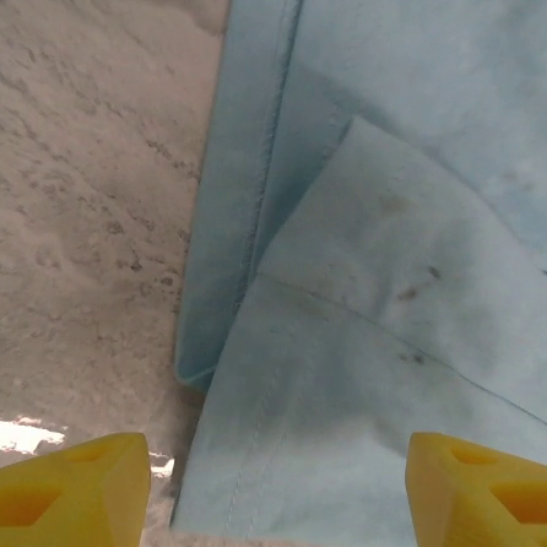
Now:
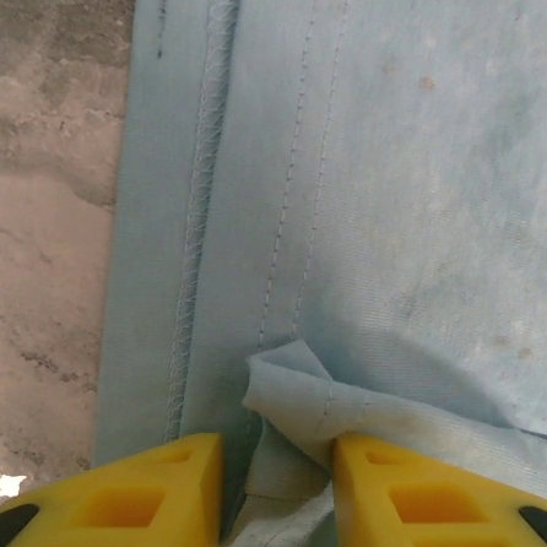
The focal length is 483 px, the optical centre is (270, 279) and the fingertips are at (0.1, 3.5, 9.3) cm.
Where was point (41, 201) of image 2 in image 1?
[170, 25]
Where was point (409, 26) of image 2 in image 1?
out of view
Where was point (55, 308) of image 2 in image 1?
[173, 108]
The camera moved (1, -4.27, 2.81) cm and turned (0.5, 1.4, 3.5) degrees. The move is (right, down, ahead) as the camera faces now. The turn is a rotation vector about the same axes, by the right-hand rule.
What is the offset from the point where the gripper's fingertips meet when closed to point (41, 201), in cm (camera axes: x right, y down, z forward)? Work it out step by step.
Match in image 1: (170, 25)
Lens distortion: small
With the camera's turn undone = (170, 25) rotated by (-0.5, -1.4, -3.5) degrees = (143, 36)
Parallax in y = 36 − 201 = -165 px
Pixels from centre = 36 − 279 = -243 px
Depth = (focal length × move down − pixels from centre × move ahead) ÷ parallax = (483 × (-4.27) − (-243) × 2.81) ÷ (-165) = (-2062.41 − (-682.83)) ÷ (-165) = -1379.58 ÷ (-165) = 8.4 cm
Right of the camera = (x − centre x) × depth ÷ focal length = (41 − 270) × 8.4 ÷ 483 = -4.0 cm
Down from the camera = (y − centre y) × depth ÷ focal length = (201 − 279) × 8.4 ÷ 483 = -1.4 cm
From the fingertips = (right, down, depth) − fingertips = (-4.0, -1.4, 8.4) − (0.1, 3.5, 9.3) = (-4.1, -4.9, -0.9) cm
Would closing now pinch that exact spot? no
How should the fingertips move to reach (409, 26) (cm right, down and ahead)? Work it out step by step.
Match in image 1: out of view, so can't triangulate
Depth by eye ≈ 9.4 cm
Right of the camera = (x − centre x) × depth ÷ focal length = (409 − 270) × 9.4 ÷ 483 = 2.7 cm
Down from the camera = (y − centre y) × depth ÷ focal length = (26 − 279) × 9.4 ÷ 483 = -4.9 cm
From the fingertips = (right, down, depth) − fingertips = (2.7, -4.9, 9.4) − (0.1, 3.5, 9.3) = (2.6, -8.4, 0.1) cm
Would closing now pinch that exact spot? no
